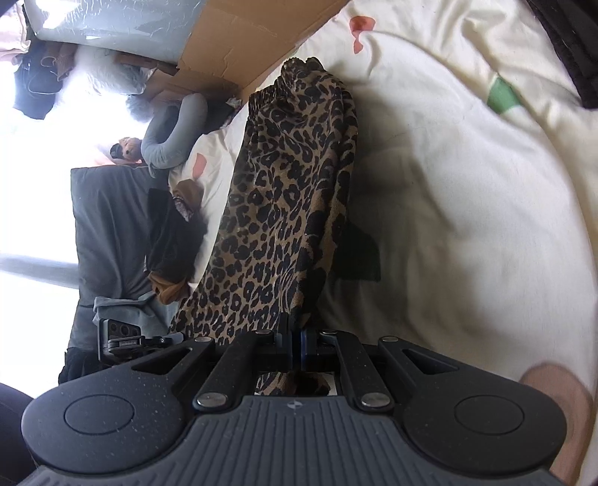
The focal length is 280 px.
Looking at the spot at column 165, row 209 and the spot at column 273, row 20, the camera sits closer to the spot at column 273, row 20.
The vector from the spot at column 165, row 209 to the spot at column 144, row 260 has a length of 27.2 centimetres.
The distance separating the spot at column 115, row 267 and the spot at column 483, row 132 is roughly 101.4 centimetres.
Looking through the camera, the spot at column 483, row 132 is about 14.4 centimetres away.
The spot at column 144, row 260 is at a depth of 85.6 centimetres.
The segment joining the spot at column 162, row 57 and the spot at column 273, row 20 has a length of 41.9 centimetres.
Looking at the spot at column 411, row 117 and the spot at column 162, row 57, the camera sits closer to the spot at column 411, row 117.
